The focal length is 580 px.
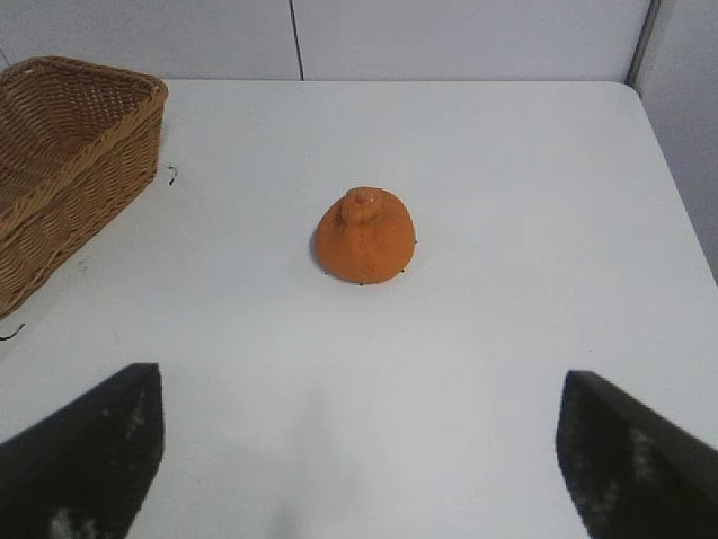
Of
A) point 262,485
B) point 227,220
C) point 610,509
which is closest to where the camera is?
point 610,509

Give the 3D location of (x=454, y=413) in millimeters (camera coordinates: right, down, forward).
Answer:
(64, 95, 386)

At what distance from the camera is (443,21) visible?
2.052ft

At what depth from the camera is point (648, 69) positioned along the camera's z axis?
63.2cm

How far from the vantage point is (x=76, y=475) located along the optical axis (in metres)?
0.089

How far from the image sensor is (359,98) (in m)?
0.662

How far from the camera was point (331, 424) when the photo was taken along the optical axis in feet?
1.256

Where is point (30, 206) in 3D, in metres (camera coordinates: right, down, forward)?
(-0.237, -0.045, 0.422)

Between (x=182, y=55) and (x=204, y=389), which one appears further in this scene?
(x=182, y=55)

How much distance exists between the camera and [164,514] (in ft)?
1.136

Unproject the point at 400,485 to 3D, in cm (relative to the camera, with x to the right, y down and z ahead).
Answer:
(2.5, 13.1, 35.4)

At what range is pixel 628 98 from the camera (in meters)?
0.651

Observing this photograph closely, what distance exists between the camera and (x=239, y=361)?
1.374 feet

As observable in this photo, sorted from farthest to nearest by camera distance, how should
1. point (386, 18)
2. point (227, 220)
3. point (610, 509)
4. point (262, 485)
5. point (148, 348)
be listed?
point (386, 18) > point (227, 220) > point (148, 348) > point (262, 485) > point (610, 509)

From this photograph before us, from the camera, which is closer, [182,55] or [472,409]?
[472,409]

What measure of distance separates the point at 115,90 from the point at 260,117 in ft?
0.497

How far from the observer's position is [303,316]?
446 millimetres

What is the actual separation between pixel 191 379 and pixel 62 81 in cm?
35.1

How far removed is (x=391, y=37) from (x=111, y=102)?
0.996ft

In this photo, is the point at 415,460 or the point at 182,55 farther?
the point at 182,55

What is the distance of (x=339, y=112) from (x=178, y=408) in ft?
1.251

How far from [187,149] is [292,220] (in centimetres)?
16.3

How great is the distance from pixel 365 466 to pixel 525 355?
141 millimetres
